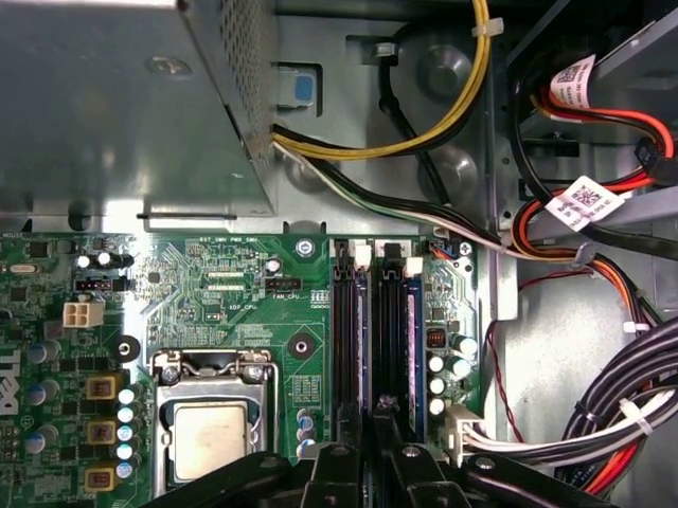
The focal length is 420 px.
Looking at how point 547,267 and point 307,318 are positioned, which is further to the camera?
point 547,267

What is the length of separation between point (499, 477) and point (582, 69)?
0.420ft

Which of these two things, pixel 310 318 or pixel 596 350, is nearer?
pixel 310 318

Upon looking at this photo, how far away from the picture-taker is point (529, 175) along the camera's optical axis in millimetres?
136

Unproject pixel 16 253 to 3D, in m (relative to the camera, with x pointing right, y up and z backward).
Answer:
(-0.137, 0.003, -0.177)

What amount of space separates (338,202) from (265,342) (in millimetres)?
72

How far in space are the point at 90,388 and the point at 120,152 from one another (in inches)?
4.61

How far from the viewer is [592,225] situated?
12.9 centimetres

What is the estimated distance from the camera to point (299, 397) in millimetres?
183

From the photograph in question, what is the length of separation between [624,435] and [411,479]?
94mm

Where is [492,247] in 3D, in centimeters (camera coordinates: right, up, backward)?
(6.7, 0.6, -18.3)

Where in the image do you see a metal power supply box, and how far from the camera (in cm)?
(117,106), 7.1 cm

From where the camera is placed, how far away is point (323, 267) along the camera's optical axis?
187 mm

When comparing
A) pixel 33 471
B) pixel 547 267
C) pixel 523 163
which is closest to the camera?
pixel 523 163

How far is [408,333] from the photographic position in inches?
6.85

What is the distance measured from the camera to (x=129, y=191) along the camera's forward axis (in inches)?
5.49

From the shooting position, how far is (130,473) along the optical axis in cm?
17.2

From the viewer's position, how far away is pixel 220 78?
6.6cm
